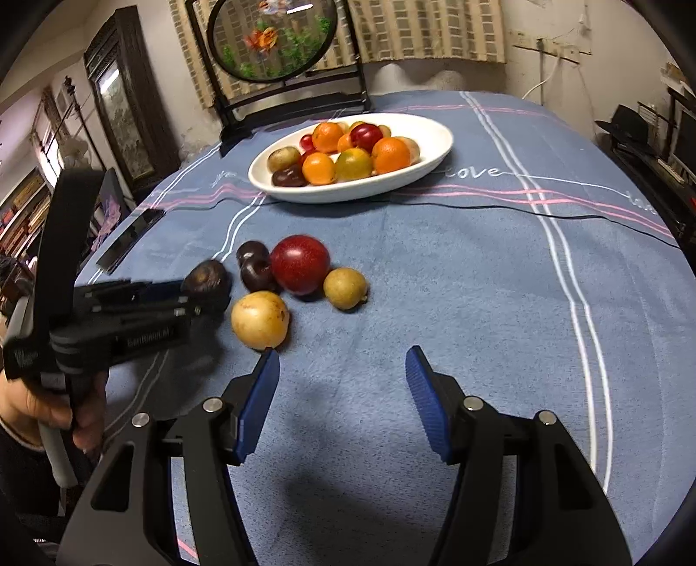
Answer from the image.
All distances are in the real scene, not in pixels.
The straight-line distance between point <387, 198> and point <408, 247> is 74 millimetres.
Seen from the camera, point <189, 124> lies at a depth of 1228 millimetres.
Between point <398, 429> and point <369, 186>, the distance is 186 millimetres.
Measured in 3D, the distance from point <189, 124> to point <381, 72> is 1169 millimetres.
Relative to the camera, point <369, 186> sits at a depth of 219 millimetres.
Measured from the camera, point <302, 271> is 167 millimetres away.
Of the two, point <381, 72> and point <387, 198>, the farther is point <381, 72>.
